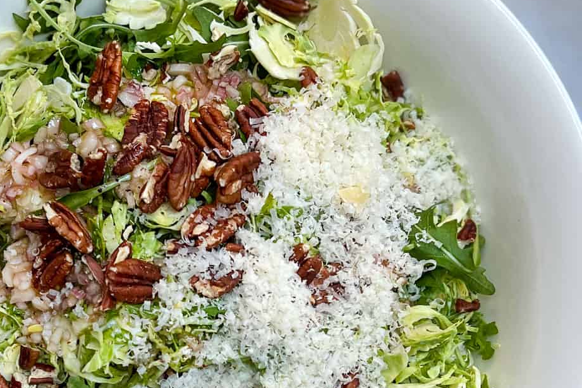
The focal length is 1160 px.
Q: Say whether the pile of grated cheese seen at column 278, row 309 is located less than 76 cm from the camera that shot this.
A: Yes.
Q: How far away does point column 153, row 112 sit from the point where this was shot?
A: 48.2 cm.
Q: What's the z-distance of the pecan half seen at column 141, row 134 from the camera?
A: 47.8 cm.
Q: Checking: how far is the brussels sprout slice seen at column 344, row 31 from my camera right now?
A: 51.1 cm.
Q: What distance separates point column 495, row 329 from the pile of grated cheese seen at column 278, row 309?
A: 11.3 cm.
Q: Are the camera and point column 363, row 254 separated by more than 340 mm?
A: Yes.
